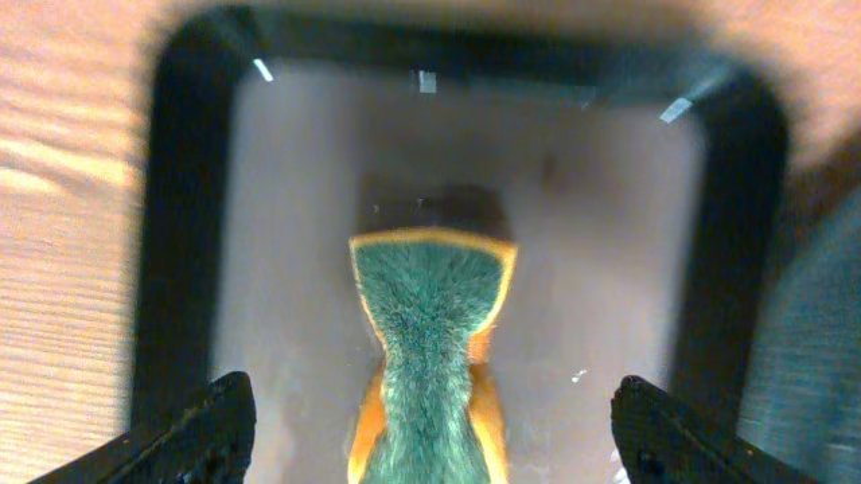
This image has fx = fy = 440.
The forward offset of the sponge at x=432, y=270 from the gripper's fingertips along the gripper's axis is 1.9 in.
